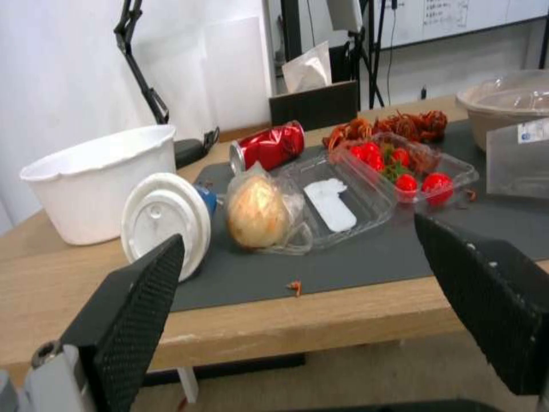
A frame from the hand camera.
Query: I need the width of the plastic-wrapped bun seen at (258, 219).
(A) 46 mm
(B) 30 mm
(C) 20 mm
(D) 69 mm
Result: (D) 69 mm
Query: Which of the red soda can seen at (273, 146) and the plastic-wrapped bun seen at (258, 219) is at the front, depth-wise?
(A) the plastic-wrapped bun
(B) the red soda can
Result: (A) the plastic-wrapped bun
Query: What distance is there between the plastic-wrapped bun seen at (258, 219) and the red soda can seen at (273, 146)?
(A) 509 mm
(B) 234 mm
(C) 1107 mm
Result: (B) 234 mm
